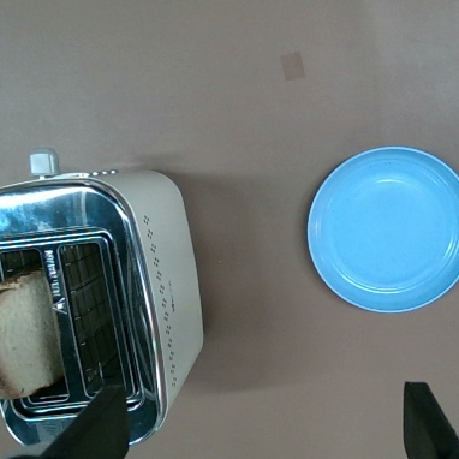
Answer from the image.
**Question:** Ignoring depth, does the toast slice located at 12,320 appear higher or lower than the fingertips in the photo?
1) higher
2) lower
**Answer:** 1)

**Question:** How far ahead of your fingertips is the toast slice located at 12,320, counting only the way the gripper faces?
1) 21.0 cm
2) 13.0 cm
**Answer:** 1)

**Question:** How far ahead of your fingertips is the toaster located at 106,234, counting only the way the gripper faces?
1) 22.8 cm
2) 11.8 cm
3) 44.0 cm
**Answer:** 1)

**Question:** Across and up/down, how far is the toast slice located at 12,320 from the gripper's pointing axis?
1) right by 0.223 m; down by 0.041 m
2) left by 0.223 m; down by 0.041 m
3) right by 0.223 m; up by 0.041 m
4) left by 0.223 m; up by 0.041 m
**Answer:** 2)

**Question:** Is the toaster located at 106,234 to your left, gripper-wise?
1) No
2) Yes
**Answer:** 2)

